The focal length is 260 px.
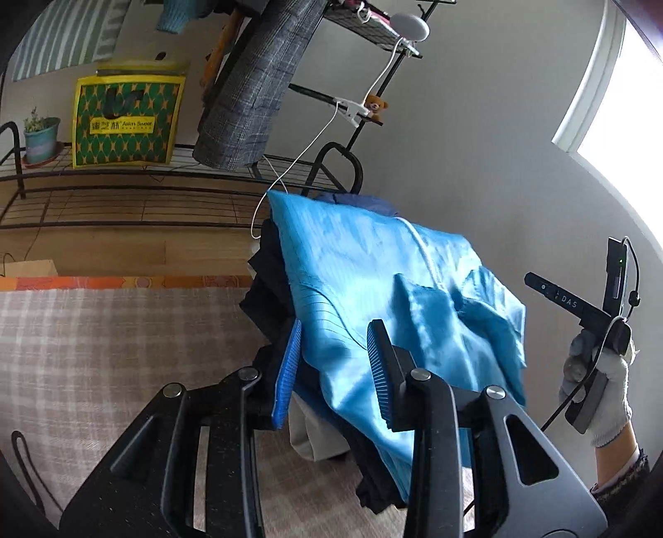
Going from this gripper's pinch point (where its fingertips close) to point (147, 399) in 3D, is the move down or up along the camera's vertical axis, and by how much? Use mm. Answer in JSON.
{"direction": "down", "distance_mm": 101}

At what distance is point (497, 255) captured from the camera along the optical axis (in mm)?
807

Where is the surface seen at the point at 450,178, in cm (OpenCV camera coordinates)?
(49.2, -35.7, 95.2)

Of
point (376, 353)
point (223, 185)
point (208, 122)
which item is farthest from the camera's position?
point (223, 185)

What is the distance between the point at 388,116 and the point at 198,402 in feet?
4.675

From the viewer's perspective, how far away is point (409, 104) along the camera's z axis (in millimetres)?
1069

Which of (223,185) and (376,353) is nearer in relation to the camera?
(376,353)

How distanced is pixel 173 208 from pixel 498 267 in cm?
121.9

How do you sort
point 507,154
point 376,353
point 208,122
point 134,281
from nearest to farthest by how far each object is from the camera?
point 376,353 < point 134,281 < point 208,122 < point 507,154

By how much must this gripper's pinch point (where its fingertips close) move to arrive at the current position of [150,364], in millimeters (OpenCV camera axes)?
(-194, 73, 74)

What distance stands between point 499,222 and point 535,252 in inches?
7.25

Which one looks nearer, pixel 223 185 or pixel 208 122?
pixel 208 122

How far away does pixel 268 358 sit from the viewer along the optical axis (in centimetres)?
8.8

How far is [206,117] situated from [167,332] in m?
0.522

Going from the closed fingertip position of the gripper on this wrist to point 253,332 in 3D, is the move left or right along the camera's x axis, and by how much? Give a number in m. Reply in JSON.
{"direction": "left", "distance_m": 0.099}

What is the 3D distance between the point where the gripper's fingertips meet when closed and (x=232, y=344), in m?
0.195

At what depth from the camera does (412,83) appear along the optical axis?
3.388 ft

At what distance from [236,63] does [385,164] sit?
3.130 feet

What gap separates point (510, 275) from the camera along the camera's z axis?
767mm

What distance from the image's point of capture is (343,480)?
20.2cm

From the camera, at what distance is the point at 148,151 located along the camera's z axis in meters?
0.509

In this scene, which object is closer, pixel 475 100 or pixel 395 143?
pixel 475 100

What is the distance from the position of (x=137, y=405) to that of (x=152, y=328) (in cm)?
9.5

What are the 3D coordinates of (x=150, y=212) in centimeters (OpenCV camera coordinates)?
(-64.8, -18.0, 72.7)

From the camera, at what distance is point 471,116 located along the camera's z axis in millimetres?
836

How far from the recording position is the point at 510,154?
733mm

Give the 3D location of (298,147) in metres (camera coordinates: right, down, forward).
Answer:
(-0.156, -0.517, 1.048)
